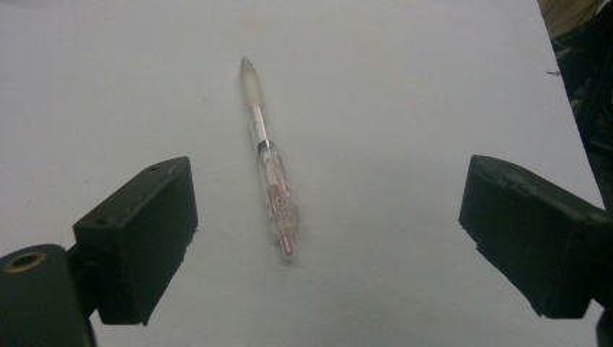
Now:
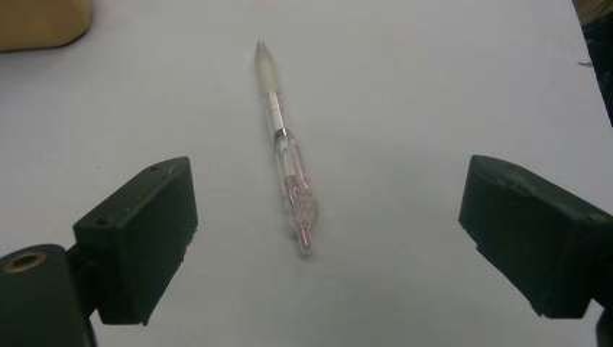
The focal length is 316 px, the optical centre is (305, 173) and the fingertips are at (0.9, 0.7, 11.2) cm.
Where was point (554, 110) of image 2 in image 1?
[526, 118]
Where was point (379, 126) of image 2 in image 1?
[359, 135]
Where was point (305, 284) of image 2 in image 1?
[288, 288]
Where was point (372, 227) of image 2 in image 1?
[353, 232]
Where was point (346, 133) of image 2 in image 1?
[327, 143]
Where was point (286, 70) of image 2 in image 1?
[270, 83]
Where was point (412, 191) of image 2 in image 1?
[393, 197]
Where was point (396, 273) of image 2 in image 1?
[378, 276]
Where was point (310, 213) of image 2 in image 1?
[291, 220]
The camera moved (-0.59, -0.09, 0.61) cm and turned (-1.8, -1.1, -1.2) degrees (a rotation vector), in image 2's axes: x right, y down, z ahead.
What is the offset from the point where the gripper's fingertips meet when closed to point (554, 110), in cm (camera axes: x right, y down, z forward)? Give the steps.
In image 1: (526, 118)
Lens distortion: small
With the camera's turn undone = (526, 118) rotated by (1.8, 1.1, 1.2) degrees = (538, 112)
Parallax in x = 538 - 554 = -16 px
Pixels from centre = 538 - 305 = 233 px
Depth = (focal length · move right - pixels from centre · move ahead) / parallax = (316 · (-0.59) - 233 · 0.61) / (-16) = (-186.44 - 142.13) / (-16) = -328.57 / (-16) = 20.5 cm
Right of the camera = (x - centre x) · depth / focal length = (554 - 305) · 20.5 / 316 = 16.2 cm
Down from the camera = (y - centre y) · depth / focal length = (110 - 173) · 20.5 / 316 = -4.1 cm
Offset = (right, down, depth) - fingertips = (16.2, -4.1, 20.5) - (0.9, 0.7, 11.2) = (15.3, -4.8, 9.3) cm
Would the fingertips close on that exact spot? no
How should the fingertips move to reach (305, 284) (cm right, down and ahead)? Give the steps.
In image 1: (288, 288)
Lens distortion: small
With the camera's turn undone = (288, 288) rotated by (1.8, 1.1, 1.2) degrees = (292, 276)
Parallax in x = 292 - 305 = -13 px
Pixels from centre = 292 - 305 = -13 px
Depth = (focal length · move right - pixels from centre · move ahead) / parallax = (316 · (-0.59) - (-13) · 0.61) / (-13) = (-186.44 - (-7.93)) / (-13) = -178.51 / (-13) = 13.7 cm
Right of the camera = (x - centre x) · depth / focal length = (305 - 305) · 13.7 / 316 = 0.0 cm
Down from the camera = (y - centre y) · depth / focal length = (284 - 173) · 13.7 / 316 = 4.8 cm
Offset = (right, down, depth) - fingertips = (0.0, 4.8, 13.7) - (0.9, 0.7, 11.2) = (-0.9, 4.1, 2.5) cm
Would the fingertips close on that exact spot? no
